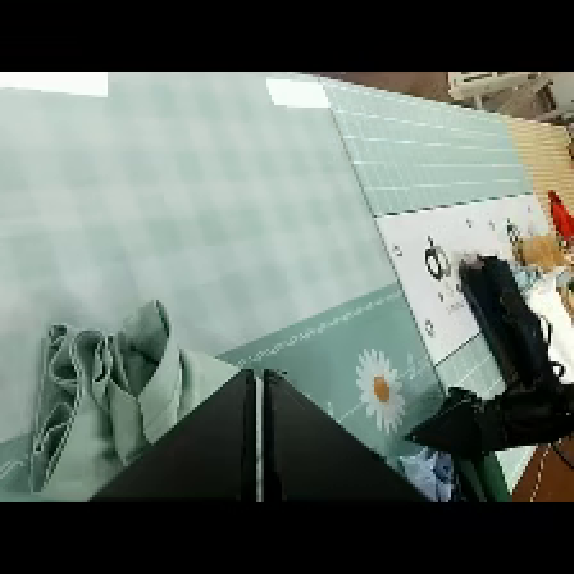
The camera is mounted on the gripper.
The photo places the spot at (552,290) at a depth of 1.428 meters.
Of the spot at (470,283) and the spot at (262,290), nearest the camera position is the spot at (262,290).
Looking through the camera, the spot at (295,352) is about 0.726 meters away.
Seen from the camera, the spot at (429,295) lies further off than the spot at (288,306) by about 0.303 meters.
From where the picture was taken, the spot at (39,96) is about 0.568 meters away.
